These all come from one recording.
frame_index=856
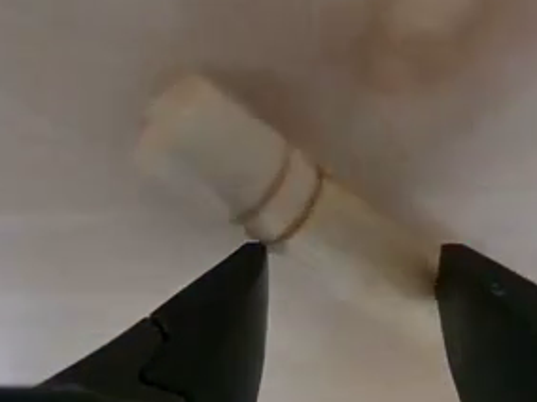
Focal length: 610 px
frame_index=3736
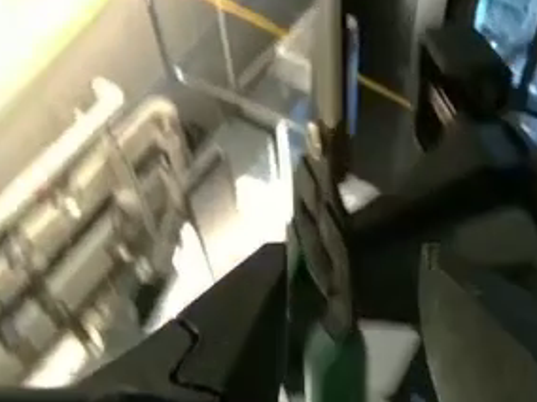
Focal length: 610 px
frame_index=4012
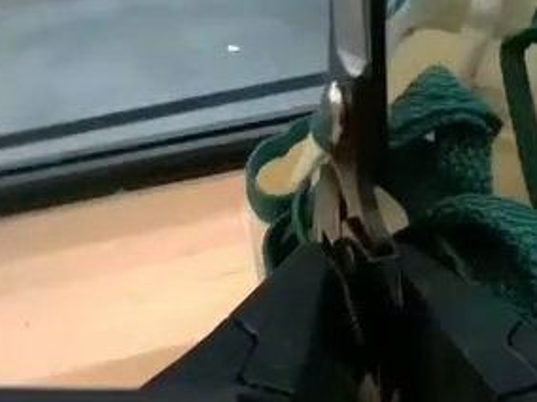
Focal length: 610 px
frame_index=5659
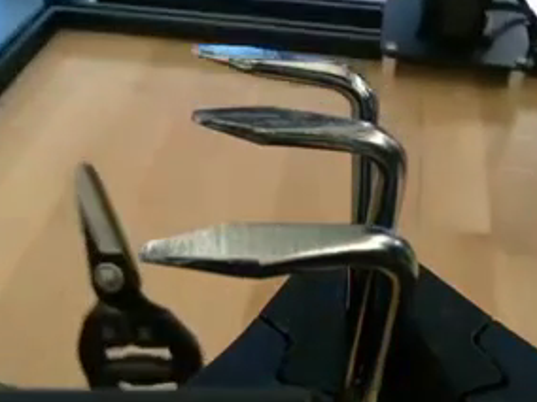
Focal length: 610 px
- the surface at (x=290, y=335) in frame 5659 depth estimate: 7.1 cm
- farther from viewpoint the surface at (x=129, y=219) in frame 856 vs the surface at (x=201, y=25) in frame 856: The surface at (x=129, y=219) in frame 856
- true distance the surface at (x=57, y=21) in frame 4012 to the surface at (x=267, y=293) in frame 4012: 239.9 cm
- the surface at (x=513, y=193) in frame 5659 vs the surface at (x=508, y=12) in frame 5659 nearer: The surface at (x=513, y=193) in frame 5659
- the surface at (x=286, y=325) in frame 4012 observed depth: 7.3 cm
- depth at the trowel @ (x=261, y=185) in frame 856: 11.0 cm
